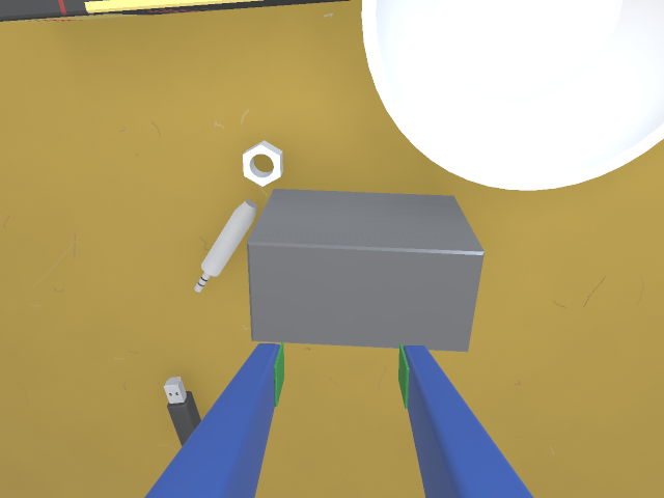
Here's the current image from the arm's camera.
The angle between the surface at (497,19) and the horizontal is 0°.
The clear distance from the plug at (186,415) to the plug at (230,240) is 0.056 metres.
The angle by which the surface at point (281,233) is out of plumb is 0°.
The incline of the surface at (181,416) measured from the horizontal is 2°.
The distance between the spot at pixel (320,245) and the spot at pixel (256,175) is 0.062 metres.
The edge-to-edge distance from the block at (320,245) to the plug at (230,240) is 0.007 metres.
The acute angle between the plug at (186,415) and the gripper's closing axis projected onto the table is 81°.
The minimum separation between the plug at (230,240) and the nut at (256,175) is 0.011 metres.
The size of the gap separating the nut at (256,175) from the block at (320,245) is 0.005 metres.
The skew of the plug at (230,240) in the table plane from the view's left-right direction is 56°.
